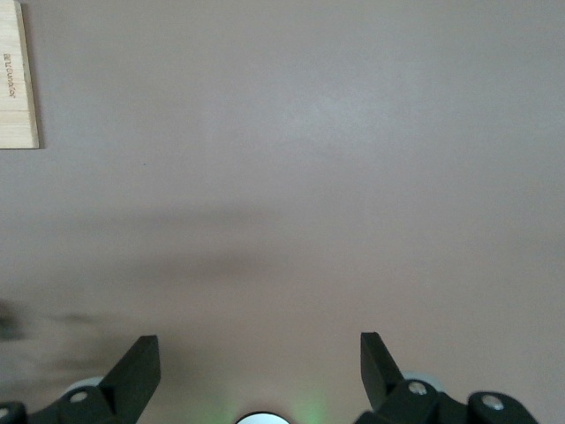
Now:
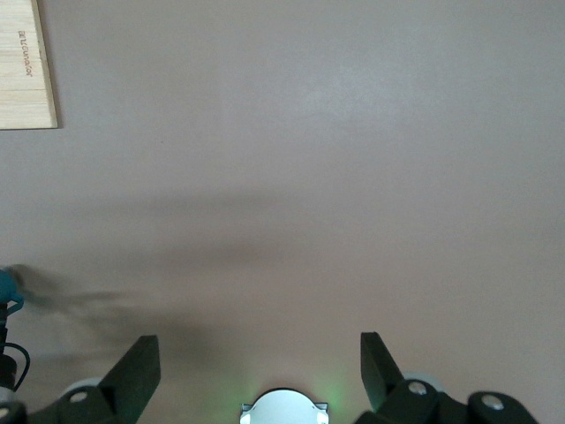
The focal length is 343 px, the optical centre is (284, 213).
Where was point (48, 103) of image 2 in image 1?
[30, 124]
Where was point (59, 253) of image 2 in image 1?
[35, 274]
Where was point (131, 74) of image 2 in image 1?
[115, 98]
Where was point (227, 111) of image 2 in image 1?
[210, 136]
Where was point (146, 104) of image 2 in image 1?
[129, 127]
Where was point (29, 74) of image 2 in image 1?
[12, 96]
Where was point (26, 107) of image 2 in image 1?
[8, 127]
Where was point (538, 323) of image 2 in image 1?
[509, 343]
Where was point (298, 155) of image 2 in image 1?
[279, 179]
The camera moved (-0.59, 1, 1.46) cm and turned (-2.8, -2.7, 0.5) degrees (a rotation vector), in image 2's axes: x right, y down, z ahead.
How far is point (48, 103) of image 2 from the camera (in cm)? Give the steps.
Same point in image 1: (30, 124)
Lens distortion: small
Without the rotation = (30, 124) rotated by (2.8, 2.7, -0.5) degrees = (50, 111)
Parallax in y = 111 - 103 = 8 px, too small to triangulate
Depth ≈ 58.3 cm
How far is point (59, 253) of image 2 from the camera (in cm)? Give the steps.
Same point in image 1: (35, 274)
Lens distortion: small
Without the rotation = (35, 274) rotated by (2.8, 2.7, -0.5) degrees = (61, 257)
Parallax in y = 257 - 253 = 4 px, too small to triangulate
Depth ≈ 66.3 cm
